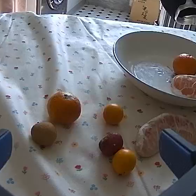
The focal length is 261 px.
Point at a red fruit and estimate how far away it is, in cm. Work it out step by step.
Position in the image: (111, 144)
Opposite edges: (101, 151), (120, 135)
Apparent span = √((120 − 101)² + (151 − 135)²) = 25 px
Actual span ≈ 2.7 cm
Depth = focal length × actual span ÷ apparent span = 261 × 2.7 ÷ 25 = 28.2 cm
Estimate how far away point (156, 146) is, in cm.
27.6
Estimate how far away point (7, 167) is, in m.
0.237
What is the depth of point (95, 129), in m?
0.300
